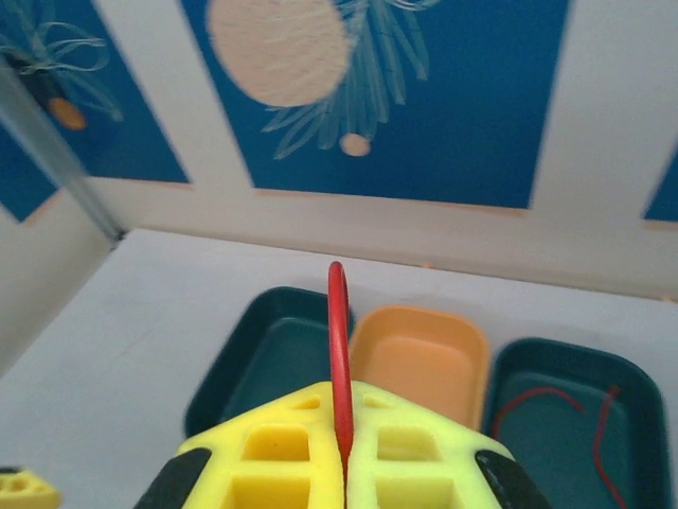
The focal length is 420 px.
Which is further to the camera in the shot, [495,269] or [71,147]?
[71,147]

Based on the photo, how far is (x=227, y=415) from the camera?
0.556m

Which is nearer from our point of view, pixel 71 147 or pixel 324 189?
pixel 324 189

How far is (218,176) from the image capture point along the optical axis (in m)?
0.685

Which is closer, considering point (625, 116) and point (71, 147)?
point (625, 116)

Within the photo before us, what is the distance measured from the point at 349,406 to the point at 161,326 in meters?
0.683

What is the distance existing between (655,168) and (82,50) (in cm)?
74.0

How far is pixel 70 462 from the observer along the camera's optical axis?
552 mm

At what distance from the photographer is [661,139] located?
422mm

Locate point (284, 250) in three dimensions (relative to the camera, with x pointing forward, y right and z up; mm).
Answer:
(749, -94, 7)

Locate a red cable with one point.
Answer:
(337, 319)

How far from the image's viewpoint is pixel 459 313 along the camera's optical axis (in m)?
0.600

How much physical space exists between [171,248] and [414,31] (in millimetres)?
601

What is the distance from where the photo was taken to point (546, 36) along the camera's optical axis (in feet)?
1.271

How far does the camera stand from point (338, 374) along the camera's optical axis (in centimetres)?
7.6

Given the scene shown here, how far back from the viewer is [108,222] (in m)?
0.880

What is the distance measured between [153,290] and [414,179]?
49.8cm

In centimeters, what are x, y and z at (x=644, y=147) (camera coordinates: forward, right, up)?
(43.3, 32.3, 11.2)
